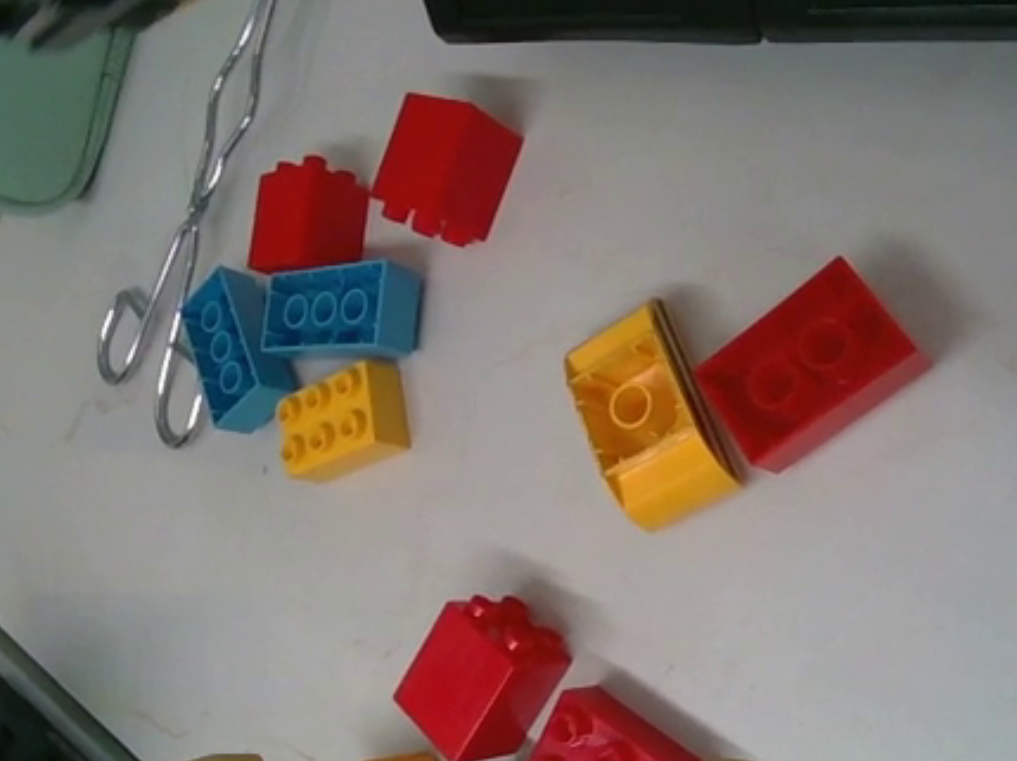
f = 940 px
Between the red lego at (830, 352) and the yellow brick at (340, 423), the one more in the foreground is the red lego.
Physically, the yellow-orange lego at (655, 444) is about 0.06 metres in length.
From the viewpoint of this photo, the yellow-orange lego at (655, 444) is 0.26 metres away.
